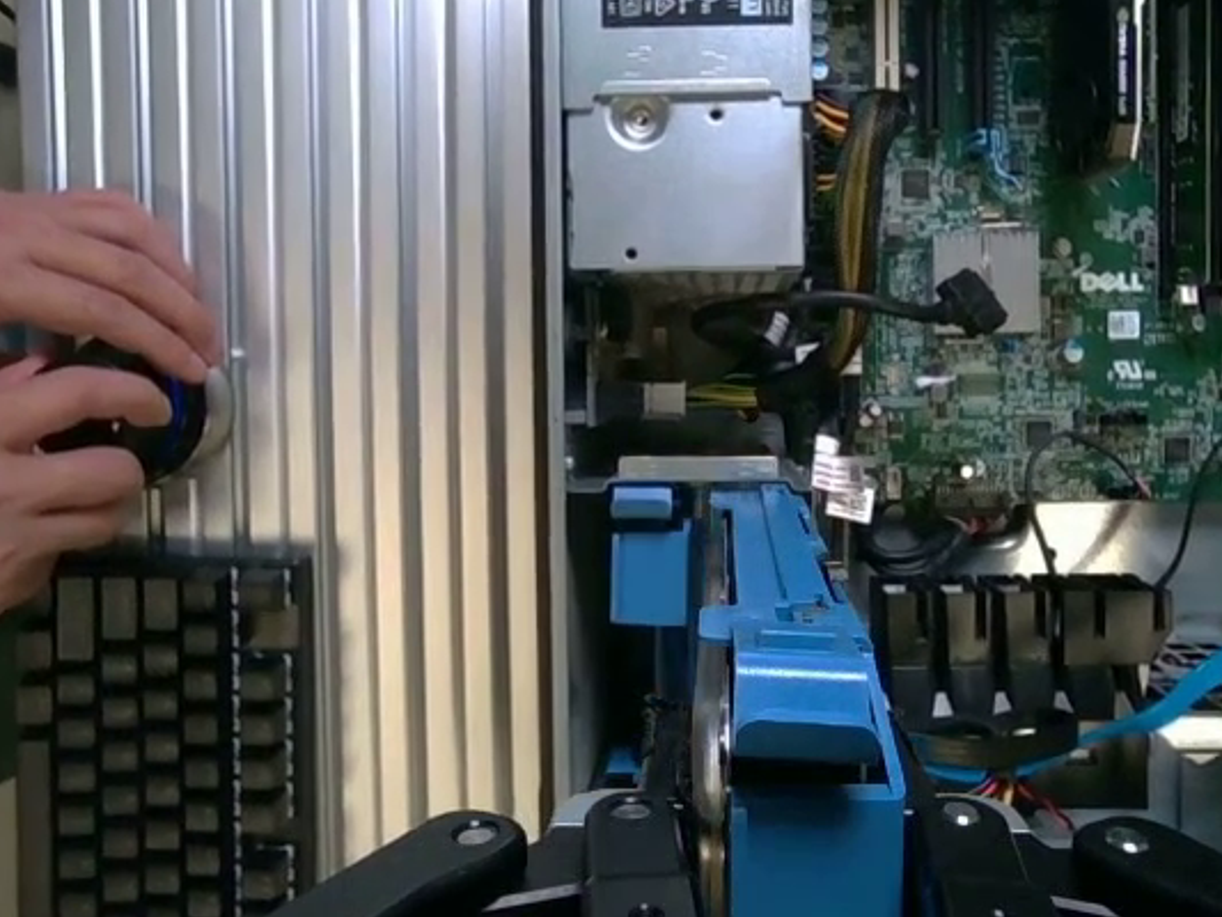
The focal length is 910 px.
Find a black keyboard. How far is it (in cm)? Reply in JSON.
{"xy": [163, 663], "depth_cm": 38.4}
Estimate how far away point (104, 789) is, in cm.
39.0
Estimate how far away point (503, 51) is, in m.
0.408
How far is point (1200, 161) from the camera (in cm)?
36.8
